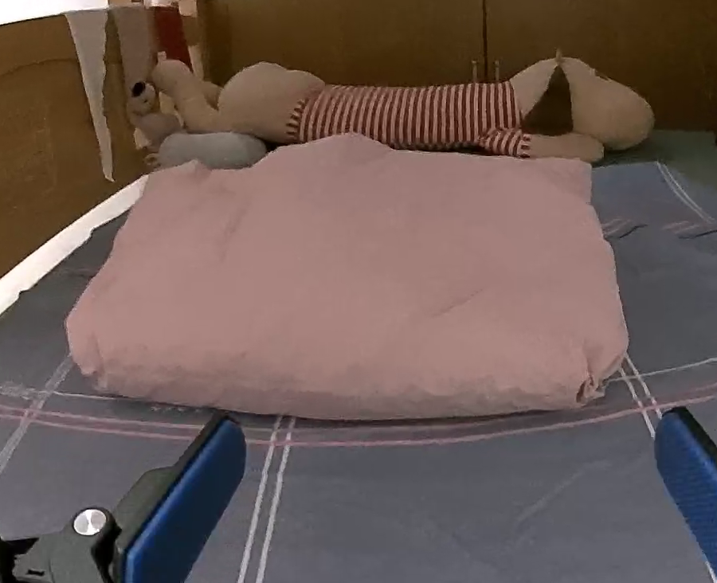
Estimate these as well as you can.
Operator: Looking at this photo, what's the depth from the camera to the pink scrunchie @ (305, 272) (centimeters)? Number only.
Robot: Not in view.
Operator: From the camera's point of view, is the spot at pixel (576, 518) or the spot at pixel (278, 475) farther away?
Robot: spot at pixel (278, 475)
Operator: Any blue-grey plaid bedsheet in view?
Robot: Yes.
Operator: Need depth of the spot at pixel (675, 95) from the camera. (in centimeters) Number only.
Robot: 115.2
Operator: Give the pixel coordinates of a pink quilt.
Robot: (357, 268)
